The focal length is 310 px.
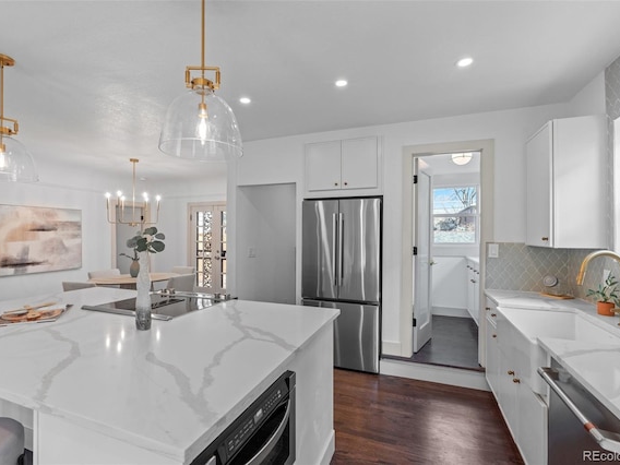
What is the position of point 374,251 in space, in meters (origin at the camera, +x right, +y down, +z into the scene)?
(0.66, 0.19, 3.23)

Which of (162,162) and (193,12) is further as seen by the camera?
(162,162)

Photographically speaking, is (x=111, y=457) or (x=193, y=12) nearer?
(x=111, y=457)

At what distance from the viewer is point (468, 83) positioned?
2395mm

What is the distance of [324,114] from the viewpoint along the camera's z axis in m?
3.01

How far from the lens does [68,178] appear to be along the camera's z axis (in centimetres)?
525

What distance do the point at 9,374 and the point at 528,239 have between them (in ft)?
11.0

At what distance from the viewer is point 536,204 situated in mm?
2555

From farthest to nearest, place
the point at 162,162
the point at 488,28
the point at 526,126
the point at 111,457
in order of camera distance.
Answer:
the point at 162,162 > the point at 526,126 > the point at 488,28 > the point at 111,457

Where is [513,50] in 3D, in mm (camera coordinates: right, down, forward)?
(1252, -1120, 1961)

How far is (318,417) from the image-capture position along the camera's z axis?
1.76 metres

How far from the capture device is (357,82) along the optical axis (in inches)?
93.7

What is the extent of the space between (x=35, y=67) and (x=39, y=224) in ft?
12.2

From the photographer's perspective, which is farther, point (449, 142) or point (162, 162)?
point (162, 162)

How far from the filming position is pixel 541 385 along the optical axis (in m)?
1.57

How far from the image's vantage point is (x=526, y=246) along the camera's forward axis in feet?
9.42

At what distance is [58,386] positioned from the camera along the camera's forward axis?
94cm

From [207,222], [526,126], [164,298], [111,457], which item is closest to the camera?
[111,457]

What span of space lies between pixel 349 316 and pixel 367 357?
442 millimetres

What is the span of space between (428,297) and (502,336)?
152 centimetres

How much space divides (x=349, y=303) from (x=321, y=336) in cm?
155

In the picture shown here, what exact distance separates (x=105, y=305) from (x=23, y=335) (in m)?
0.60

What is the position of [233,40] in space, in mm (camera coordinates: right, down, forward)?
(-453, -1125, 1839)
